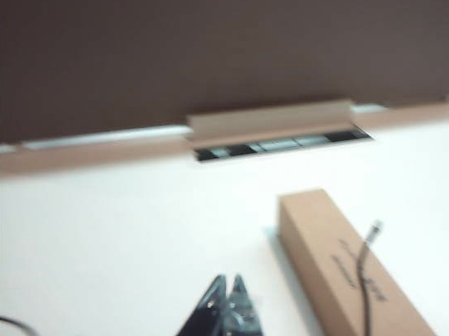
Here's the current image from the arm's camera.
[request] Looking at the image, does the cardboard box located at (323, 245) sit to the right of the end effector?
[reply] Yes.
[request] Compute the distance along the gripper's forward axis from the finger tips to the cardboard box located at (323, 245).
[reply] 23.8 cm.
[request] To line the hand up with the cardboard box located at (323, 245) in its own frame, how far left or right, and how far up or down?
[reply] Right by 7.0 cm; down by 22.0 cm.
